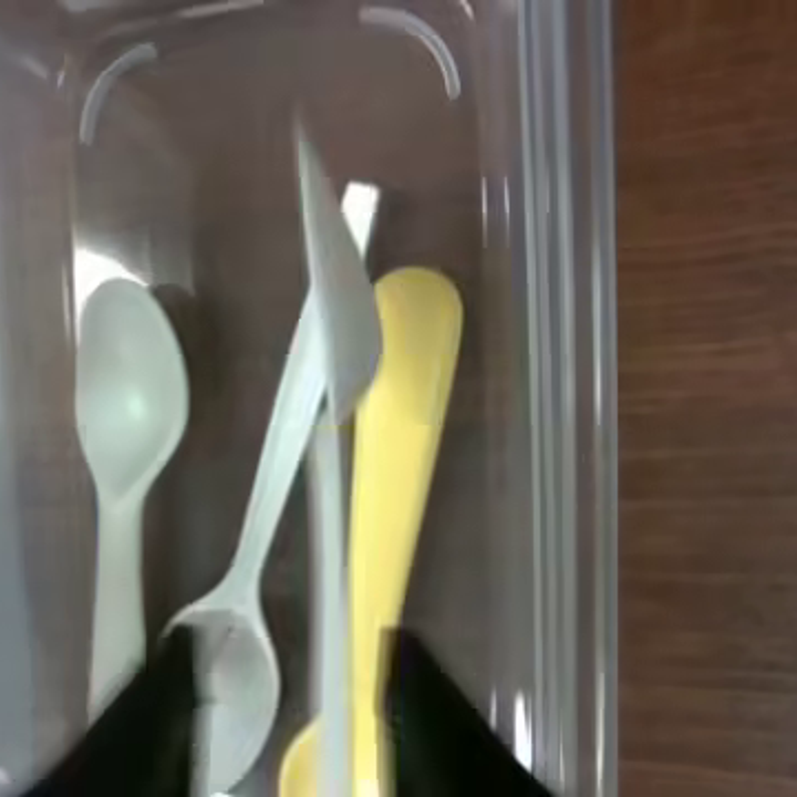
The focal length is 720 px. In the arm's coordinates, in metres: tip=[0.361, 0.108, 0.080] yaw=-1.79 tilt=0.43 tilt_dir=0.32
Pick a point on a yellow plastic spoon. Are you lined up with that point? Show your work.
Yellow plastic spoon: pixel (404, 446)
Going straight down, the gripper lands at: (369, 523)
Error right in the picture ≈ 0.008 m
Error up in the picture ≈ 0.018 m
Picture right, in the arm's axes = (cos(yaw), sin(yaw)) = (cos(-1.79), sin(-1.79)) = (-0.217, -0.976)
Picture up, in the arm's axes = (-sin(yaw), cos(yaw)) = (0.976, -0.217)
Move = error right × picture right + error up × picture up = 0.008 × (-0.217, -0.976) + 0.018 × (0.976, -0.217) = (0.016, -0.012) m
New position = tip + move = (0.361, 0.108) + (0.016, -0.012) = (0.377, 0.096) m
Distance to move = √(0.016² + (-0.012)²) = 0.02000 m
Lined up (within 0.02 m)? 0.02000 ≥ 0.02, so no
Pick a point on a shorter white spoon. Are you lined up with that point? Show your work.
Shorter white spoon: pixel (127, 399)
Going straight down, the gripper lands at: (369, 523)
Error right in the picture ≈ -0.063 m
Error up in the picture ≈ 0.028 m
Picture right, in the arm's axes = (cos(yaw), sin(yaw)) = (cos(-1.79), sin(-1.79)) = (-0.217, -0.976)
Picture up, in the arm's axes = (-sin(yaw), cos(yaw)) = (0.976, -0.217)
Move = error right × picture right + error up × picture up = -0.063 × (-0.217, -0.976) + 0.028 × (0.976, -0.217) = (0.041, 0.055) m
New position = tip + move = (0.361, 0.108) + (0.041, 0.055) = (0.402, 0.163) m
Distance to move = √(0.041² + 0.055²) = 0.069 m
Lined up (within 0.02 m)? 0.069 ≥ 0.02, so no
